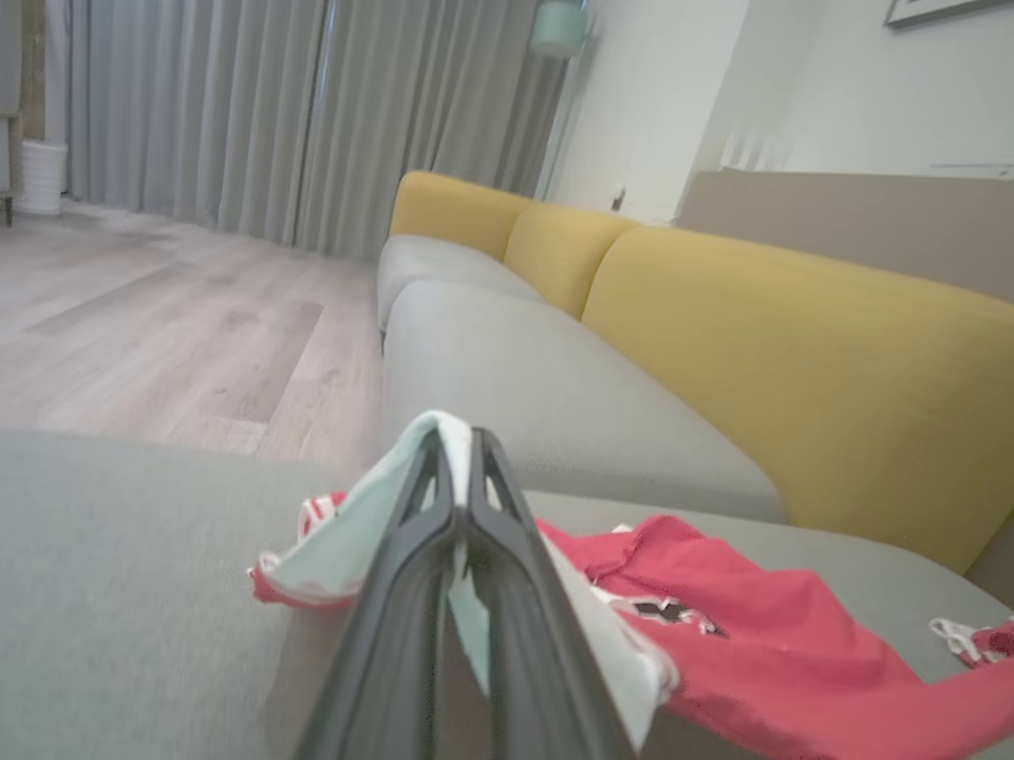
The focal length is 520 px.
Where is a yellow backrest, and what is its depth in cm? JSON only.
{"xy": [886, 383], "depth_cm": 68.5}
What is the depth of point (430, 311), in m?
1.23
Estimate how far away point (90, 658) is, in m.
0.24
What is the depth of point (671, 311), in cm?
120.9
